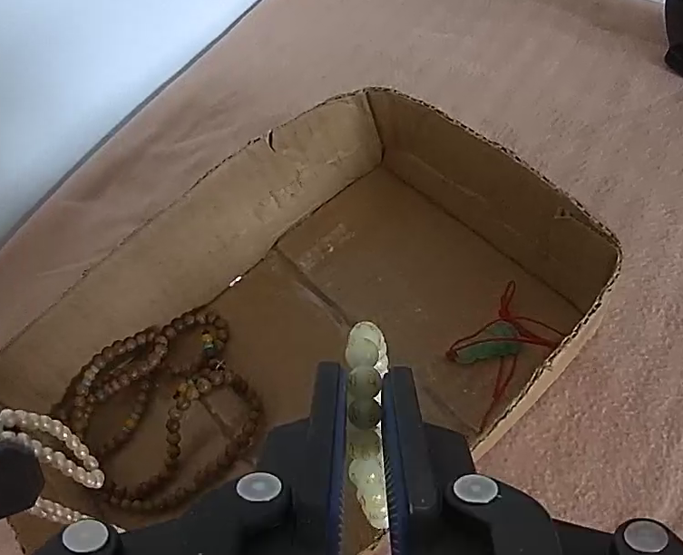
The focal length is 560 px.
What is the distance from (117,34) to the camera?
39.3 centimetres

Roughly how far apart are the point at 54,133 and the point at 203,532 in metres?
0.41

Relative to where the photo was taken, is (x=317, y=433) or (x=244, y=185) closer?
(x=317, y=433)

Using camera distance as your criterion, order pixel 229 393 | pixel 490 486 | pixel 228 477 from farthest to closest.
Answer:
pixel 229 393 > pixel 228 477 > pixel 490 486

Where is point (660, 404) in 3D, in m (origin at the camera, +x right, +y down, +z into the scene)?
(0.143, 0.060, 0.218)

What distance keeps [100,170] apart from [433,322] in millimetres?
281

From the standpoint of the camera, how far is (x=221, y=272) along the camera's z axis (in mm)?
297

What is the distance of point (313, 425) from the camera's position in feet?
0.32

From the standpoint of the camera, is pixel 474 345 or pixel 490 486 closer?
pixel 490 486

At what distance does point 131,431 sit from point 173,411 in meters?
0.03

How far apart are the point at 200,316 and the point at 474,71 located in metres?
0.24

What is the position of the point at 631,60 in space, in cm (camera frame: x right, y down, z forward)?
(20.7, -15.1, 33.6)

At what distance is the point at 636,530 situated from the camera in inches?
2.68

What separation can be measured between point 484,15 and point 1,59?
0.37 m

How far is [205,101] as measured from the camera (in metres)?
0.41

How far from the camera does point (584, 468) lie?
21.4 centimetres

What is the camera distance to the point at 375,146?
0.31 metres

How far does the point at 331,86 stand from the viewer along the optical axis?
1.258ft

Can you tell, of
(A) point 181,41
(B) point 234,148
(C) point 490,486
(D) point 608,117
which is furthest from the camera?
(A) point 181,41

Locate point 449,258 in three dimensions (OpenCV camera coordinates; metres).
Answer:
(0.054, -0.009, 0.278)

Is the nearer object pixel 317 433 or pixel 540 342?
pixel 317 433

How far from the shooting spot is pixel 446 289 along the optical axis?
269 millimetres

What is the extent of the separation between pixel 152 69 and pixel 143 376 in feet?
0.93
